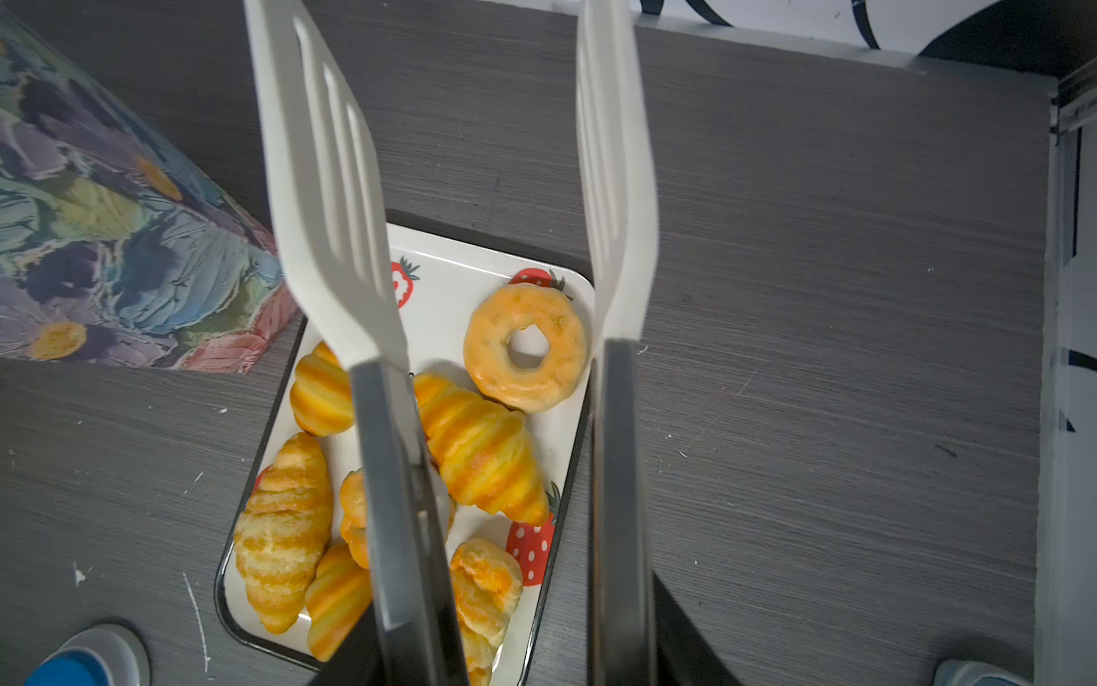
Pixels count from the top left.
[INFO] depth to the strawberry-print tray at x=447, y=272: 36.1 cm.
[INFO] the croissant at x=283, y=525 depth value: 29.1 cm.
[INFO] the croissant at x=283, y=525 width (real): 6.6 cm.
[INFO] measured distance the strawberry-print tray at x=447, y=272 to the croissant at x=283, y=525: 23.1 cm.
